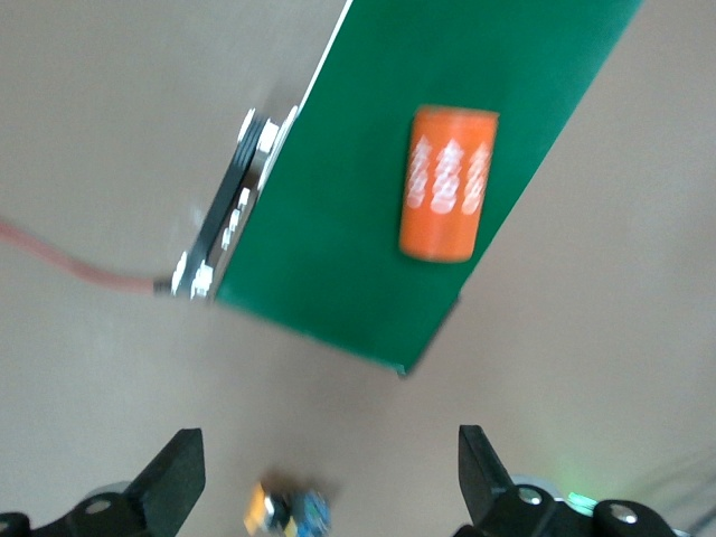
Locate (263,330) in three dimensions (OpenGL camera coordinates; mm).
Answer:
(-85, -50, -375)

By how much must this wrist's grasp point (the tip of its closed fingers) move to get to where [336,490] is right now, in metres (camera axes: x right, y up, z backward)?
(-0.016, -0.167, -0.290)

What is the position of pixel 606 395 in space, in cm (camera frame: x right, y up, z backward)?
(25.6, -12.8, -45.0)

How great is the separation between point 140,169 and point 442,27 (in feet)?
0.748

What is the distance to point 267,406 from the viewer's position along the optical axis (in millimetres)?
404

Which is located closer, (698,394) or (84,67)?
(84,67)

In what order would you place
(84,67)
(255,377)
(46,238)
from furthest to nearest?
(255,377) > (46,238) > (84,67)

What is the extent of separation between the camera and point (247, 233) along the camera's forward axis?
0.894 ft

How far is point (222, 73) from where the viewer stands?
11.74 inches

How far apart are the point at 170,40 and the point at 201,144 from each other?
0.225 ft

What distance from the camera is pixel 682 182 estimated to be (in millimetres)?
371

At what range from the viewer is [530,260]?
38.1 cm

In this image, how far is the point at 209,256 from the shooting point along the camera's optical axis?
0.928 ft

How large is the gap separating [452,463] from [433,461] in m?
0.022

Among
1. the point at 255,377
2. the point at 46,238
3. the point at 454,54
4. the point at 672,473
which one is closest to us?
the point at 454,54

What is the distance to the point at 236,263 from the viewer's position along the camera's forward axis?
0.916 ft

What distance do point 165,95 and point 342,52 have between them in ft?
0.458

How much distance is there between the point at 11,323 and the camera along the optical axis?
345 millimetres

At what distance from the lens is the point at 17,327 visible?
0.346m

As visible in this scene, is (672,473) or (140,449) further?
(672,473)

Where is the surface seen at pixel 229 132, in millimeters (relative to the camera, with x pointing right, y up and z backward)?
(-95, 102, -313)

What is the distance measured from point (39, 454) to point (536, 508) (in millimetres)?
459

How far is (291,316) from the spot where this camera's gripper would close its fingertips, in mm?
143

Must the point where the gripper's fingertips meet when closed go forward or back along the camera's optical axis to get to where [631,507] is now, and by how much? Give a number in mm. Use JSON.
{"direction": "back", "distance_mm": 68}

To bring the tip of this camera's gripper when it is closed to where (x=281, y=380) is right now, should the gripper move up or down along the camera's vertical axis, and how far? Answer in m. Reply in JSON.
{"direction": "down", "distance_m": 0.036}

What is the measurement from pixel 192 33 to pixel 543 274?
33.5 centimetres
